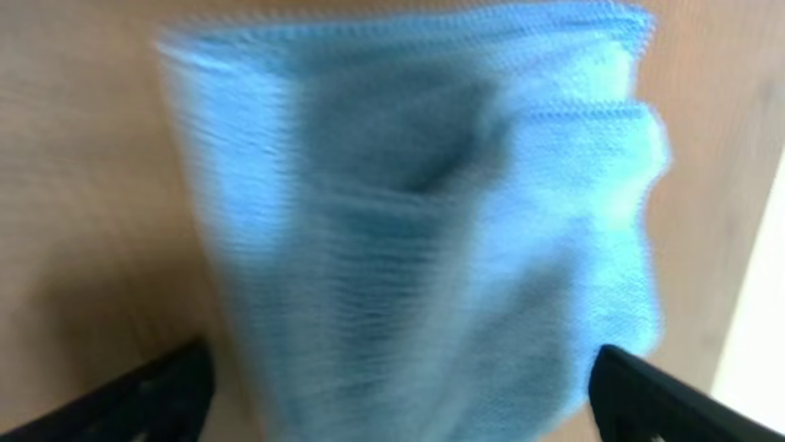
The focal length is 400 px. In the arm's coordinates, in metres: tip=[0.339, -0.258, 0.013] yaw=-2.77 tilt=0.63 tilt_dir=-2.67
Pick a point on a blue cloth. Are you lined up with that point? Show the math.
Blue cloth: pixel (426, 151)
Where the gripper would land if lowered vertically: (343, 314)
Gap right in the image ≈ 0.025 m
Gap up in the image ≈ 0.044 m
Image right, in the arm's axes = (cos(yaw), sin(yaw)) = (cos(-2.77), sin(-2.77)) = (-0.932, -0.363)
Image up, in the arm's axes = (-sin(yaw), cos(yaw)) = (0.363, -0.932)
Move = gap right × image right + gap up × image up = 0.025 × (-0.932, -0.363) + 0.044 × (0.363, -0.932) = (-0.007, -0.050) m
Target = tip + move = (0.339, -0.258) + (-0.007, -0.050) = (0.332, -0.308) m
Length of the move = √((-0.007)² + (-0.050)²) = 0.050 m
Lined up (within 0.02 m)? 0.050 ≥ 0.02, so no
